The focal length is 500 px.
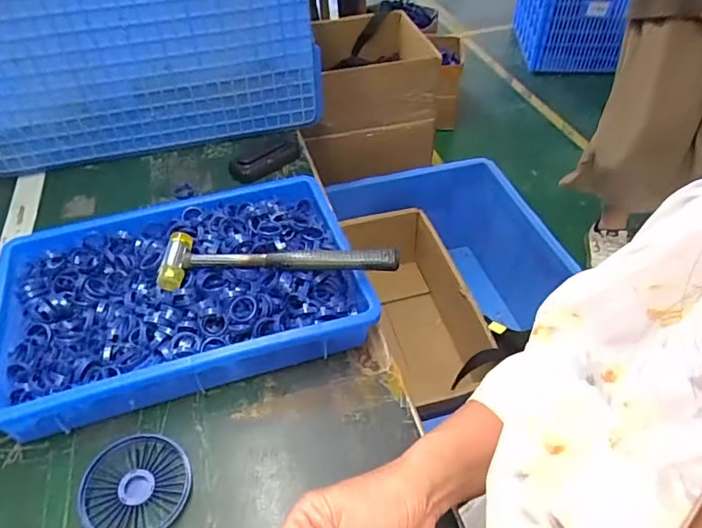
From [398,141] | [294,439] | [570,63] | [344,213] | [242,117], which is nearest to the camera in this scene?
[294,439]

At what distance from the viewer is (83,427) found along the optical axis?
1.496 feet

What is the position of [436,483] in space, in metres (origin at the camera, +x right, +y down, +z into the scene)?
(0.059, 0.153, 0.344)

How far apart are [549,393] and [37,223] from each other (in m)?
0.687

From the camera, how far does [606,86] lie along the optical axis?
8.127ft

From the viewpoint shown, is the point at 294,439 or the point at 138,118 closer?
the point at 294,439

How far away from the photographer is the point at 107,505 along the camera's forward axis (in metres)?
0.402

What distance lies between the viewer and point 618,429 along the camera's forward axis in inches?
10.06

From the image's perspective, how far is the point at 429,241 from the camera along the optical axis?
41.33 inches

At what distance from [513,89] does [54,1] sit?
2.226m

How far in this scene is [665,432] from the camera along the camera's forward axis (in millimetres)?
230

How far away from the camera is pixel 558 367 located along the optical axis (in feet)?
0.955

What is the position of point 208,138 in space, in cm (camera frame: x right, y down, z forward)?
(-22.4, -19.7, 78.0)

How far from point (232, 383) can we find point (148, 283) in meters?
0.138

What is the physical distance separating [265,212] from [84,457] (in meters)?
0.299

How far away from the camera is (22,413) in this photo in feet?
1.329

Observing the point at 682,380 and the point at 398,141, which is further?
the point at 398,141

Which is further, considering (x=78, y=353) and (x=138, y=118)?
(x=138, y=118)

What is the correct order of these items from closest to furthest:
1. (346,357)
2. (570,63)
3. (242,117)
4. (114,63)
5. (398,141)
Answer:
(346,357)
(114,63)
(242,117)
(398,141)
(570,63)

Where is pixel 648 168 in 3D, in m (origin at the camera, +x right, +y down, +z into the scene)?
(0.733, -0.235, 1.250)

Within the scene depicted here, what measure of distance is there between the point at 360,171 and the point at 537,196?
910 millimetres

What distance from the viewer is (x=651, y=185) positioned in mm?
1278

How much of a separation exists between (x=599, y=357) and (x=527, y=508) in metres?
0.094
